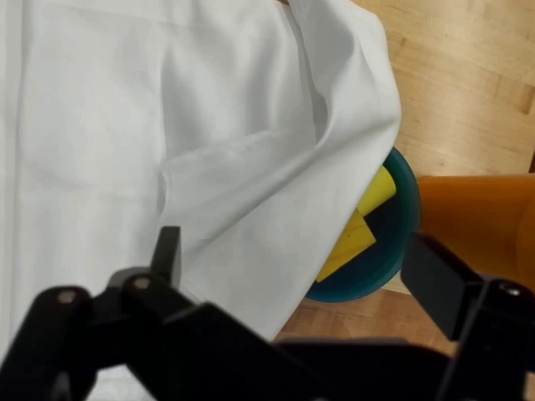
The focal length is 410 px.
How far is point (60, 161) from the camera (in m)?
0.293
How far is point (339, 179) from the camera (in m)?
0.249
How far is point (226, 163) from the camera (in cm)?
27.1
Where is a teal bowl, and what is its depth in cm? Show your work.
Position in the image: (364, 274)
Endpoints: (341, 301), (414, 177)
Size in the image = √((414 − 341)² + (301 − 177)²) = 144 px
Actual size ≈ 10.0 cm
Distance = focal length × actual size / size in the image = 410 × 10.0 / 144 = 28.5 cm
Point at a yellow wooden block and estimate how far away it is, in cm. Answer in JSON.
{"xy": [356, 238], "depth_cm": 27.2}
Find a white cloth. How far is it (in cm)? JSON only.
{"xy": [82, 121], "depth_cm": 29.3}
